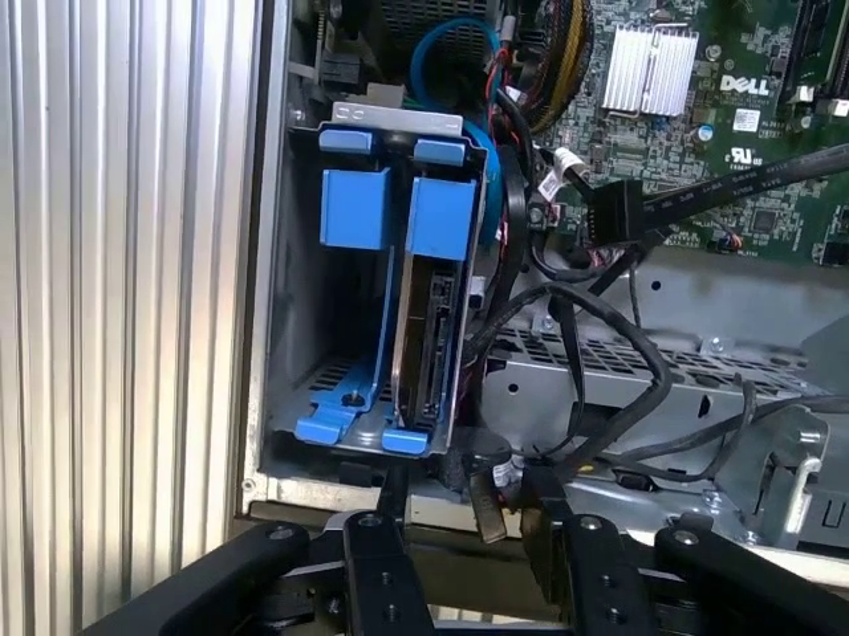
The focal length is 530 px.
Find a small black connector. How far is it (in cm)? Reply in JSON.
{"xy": [487, 506], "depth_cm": 16.4}
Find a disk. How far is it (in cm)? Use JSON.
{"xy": [431, 333], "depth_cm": 19.2}
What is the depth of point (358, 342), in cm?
32.0
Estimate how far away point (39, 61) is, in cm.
33.3
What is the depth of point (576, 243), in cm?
30.7
